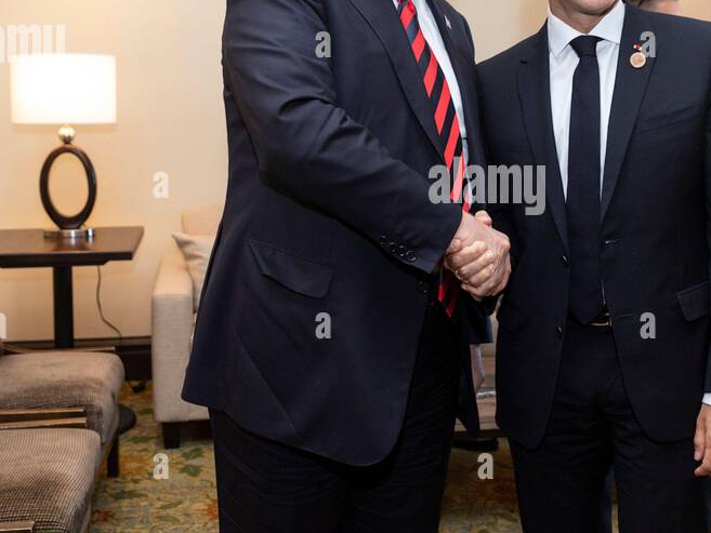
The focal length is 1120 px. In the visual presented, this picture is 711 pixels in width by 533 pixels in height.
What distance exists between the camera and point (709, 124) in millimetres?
1733

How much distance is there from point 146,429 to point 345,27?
3.48 meters

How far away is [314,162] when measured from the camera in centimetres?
146

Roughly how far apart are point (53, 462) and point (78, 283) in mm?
2800

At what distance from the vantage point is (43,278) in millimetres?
5572

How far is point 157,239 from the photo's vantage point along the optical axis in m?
5.61

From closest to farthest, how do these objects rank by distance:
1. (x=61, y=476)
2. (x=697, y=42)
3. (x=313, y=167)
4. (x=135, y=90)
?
1. (x=313, y=167)
2. (x=697, y=42)
3. (x=61, y=476)
4. (x=135, y=90)

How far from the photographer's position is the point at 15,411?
3.27m

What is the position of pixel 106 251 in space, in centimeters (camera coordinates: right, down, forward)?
(-98, -6, 460)

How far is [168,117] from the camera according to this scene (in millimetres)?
5529

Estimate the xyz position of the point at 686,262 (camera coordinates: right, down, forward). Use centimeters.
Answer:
(53, -1, 176)

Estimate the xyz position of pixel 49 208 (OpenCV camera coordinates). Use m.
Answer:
(-1.31, -0.25, 4.99)

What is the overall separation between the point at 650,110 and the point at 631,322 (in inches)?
13.4

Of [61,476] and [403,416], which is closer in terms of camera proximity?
[403,416]

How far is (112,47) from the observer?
5.47 m

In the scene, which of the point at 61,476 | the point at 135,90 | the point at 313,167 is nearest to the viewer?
the point at 313,167

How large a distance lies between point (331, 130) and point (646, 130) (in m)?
0.56

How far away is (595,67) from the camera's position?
179 cm

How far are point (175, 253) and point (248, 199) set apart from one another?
356 centimetres

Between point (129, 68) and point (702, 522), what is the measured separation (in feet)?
14.0

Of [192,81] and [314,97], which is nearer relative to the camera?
[314,97]

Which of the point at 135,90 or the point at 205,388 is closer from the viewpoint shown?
the point at 205,388

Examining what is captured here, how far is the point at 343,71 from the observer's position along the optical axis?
1591 mm
